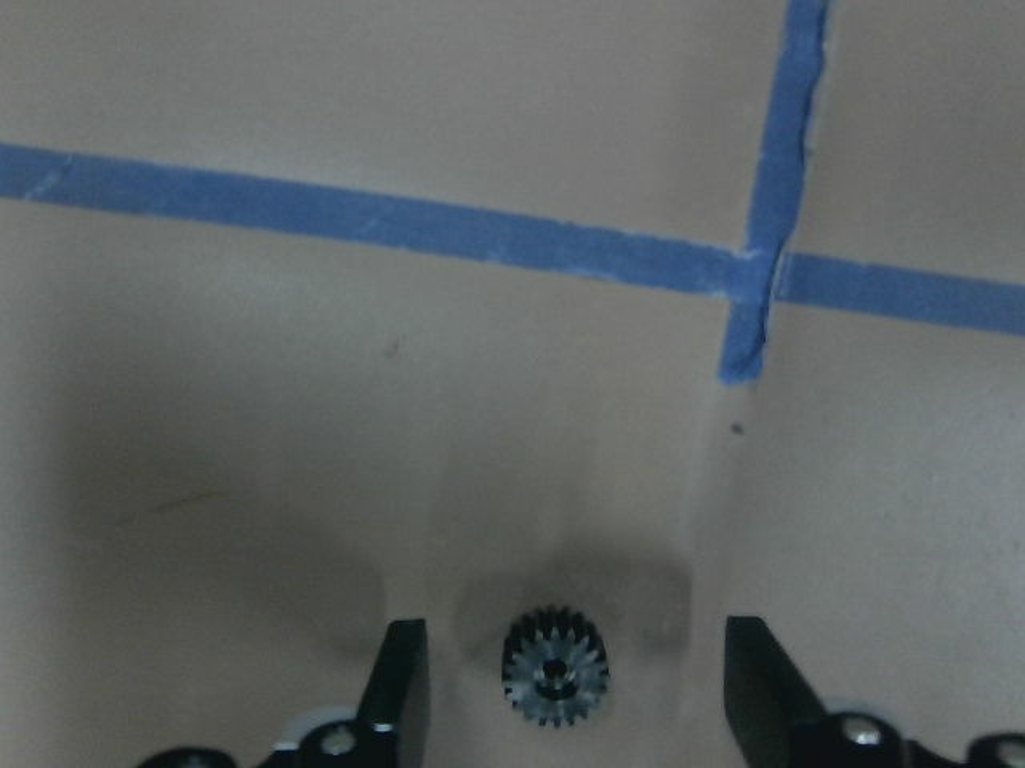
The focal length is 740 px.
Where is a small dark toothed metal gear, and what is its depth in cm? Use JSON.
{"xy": [553, 656], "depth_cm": 15.3}
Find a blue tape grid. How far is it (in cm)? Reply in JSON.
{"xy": [763, 276], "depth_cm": 14.8}
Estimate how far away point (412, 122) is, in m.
0.14
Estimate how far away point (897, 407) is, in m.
0.15
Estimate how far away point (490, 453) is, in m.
0.15
